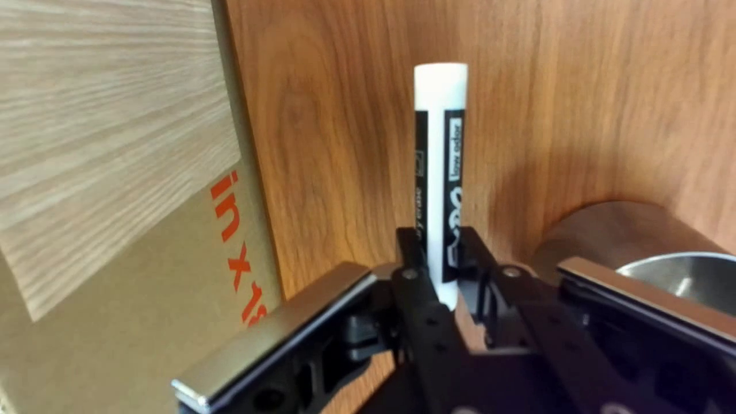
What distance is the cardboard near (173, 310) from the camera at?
18.3 cm
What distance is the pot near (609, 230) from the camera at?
20.8 cm
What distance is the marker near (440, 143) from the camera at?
14.8 cm
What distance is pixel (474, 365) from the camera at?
8.2 cm
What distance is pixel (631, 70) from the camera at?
20.9 cm
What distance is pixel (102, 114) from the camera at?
14.7 cm
